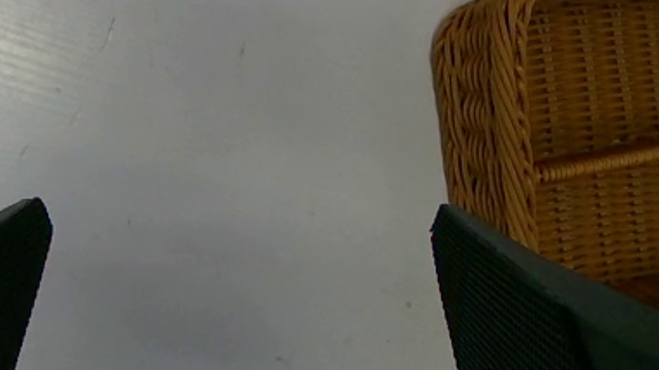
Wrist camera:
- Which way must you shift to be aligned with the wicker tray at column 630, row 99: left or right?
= right
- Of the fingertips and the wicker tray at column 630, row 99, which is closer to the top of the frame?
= the wicker tray at column 630, row 99
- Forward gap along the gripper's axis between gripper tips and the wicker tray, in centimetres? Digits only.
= 19.6
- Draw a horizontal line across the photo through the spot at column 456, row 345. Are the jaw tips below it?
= no
